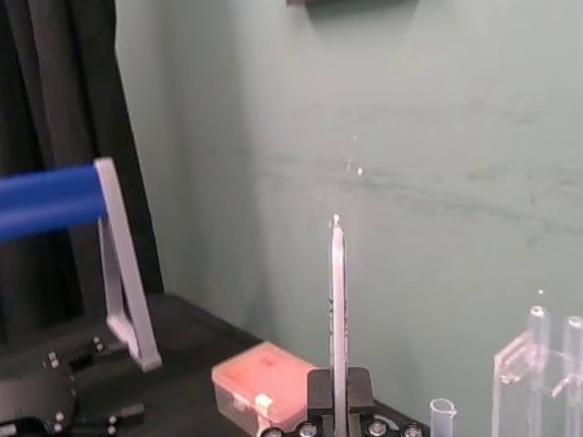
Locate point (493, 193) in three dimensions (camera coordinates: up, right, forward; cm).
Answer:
(3.5, 28.0, 69.7)

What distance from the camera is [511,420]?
1.114ft

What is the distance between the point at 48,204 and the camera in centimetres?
62.8

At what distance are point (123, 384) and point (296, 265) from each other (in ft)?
1.597

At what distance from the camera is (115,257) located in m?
0.725

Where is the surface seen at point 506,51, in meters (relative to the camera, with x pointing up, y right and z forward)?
(0.214, 0.274, 0.632)

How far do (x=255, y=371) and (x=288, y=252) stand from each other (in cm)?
52.7

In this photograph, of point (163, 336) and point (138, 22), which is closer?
point (163, 336)

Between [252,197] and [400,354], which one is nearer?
[400,354]

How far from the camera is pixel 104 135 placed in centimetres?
96.5

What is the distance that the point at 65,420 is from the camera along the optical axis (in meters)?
0.427

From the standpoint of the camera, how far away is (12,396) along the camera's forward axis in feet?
1.438

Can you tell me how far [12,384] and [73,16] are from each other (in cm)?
70.9

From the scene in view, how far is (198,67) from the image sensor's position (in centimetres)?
117.1

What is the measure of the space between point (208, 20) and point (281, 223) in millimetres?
468

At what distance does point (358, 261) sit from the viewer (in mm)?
935

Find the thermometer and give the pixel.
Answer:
(338, 310)

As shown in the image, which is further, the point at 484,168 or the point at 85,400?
the point at 484,168
